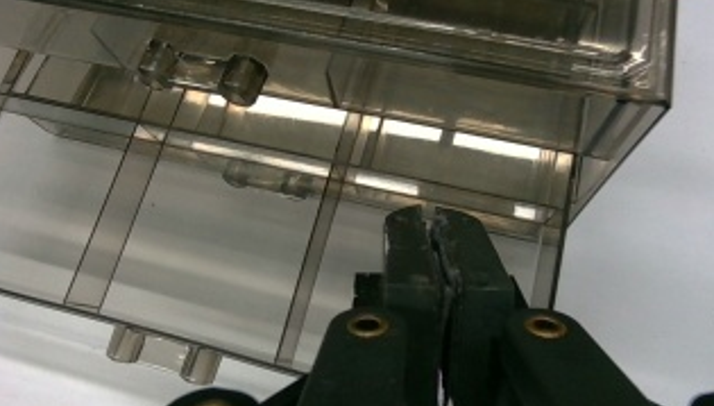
Is the surface at (393, 348) less than 30 mm away from where the picture was taken? No.
Distance of the surface at (171, 212) from the lens, in mm? Number only. 221
what depth is the surface at (477, 184) at
Give it in mm. Number only. 203
What distance separates the surface at (75, 203) from the camera, in mm? Number only. 230
If you measured from the camera, would the surface at (109, 134) or the surface at (676, 286) be closer? surface at (676, 286)
Estimate depth: the surface at (23, 289). Give it in mm. Number only. 216
